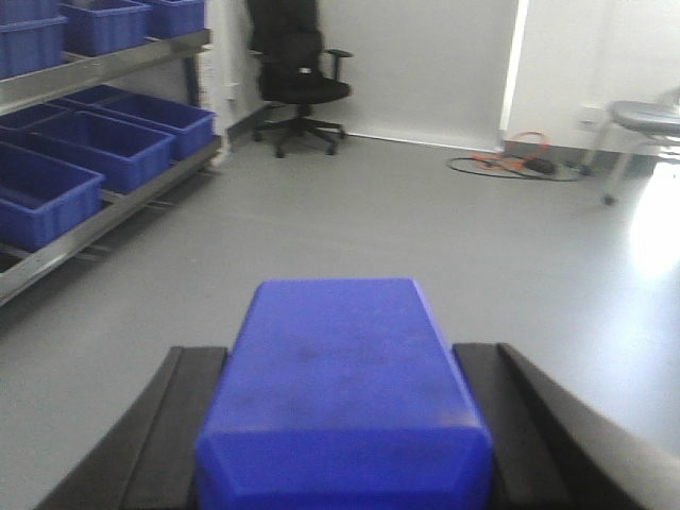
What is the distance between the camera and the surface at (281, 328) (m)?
approximately 0.104 m

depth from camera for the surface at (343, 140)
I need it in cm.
approximately 337.0 cm

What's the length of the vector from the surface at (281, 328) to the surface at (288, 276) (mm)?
approximately 1877 mm

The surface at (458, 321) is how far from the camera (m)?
approximately 1.741 m

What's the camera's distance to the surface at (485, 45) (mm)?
approximately 2962 mm

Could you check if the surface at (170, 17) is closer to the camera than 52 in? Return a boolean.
false

